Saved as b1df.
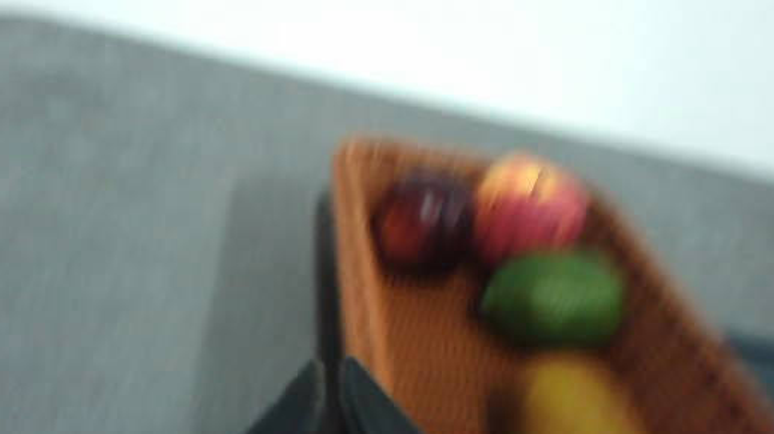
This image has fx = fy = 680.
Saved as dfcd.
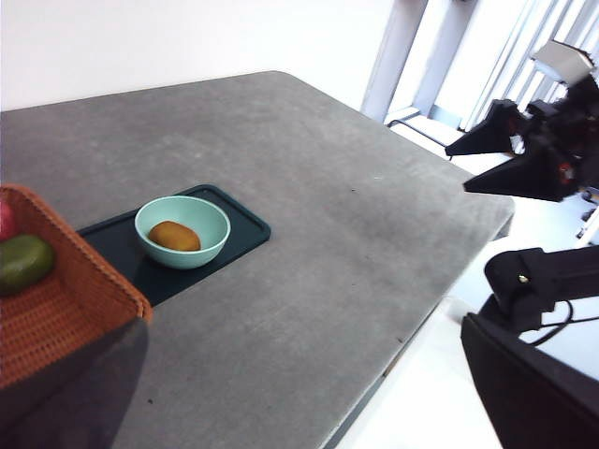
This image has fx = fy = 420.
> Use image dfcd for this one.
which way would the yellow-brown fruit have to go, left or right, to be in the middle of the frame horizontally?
right
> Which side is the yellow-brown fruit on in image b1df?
right
